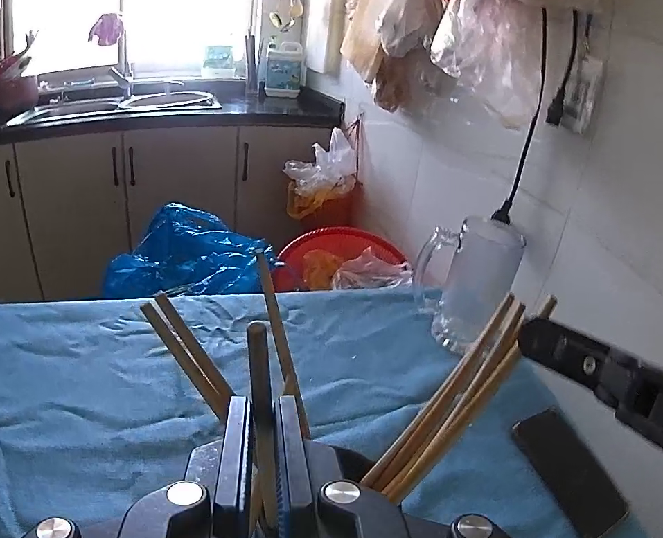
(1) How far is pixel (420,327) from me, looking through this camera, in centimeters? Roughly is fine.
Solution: Around 54 centimeters
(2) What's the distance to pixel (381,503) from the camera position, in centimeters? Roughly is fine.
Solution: Around 7 centimeters
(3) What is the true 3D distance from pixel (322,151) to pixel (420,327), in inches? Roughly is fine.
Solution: Around 29 inches
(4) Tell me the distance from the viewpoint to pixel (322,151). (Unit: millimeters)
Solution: Around 1159 millimeters
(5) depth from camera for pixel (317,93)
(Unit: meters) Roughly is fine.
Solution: Around 1.54 meters
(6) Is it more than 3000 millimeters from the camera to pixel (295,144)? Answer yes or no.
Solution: No
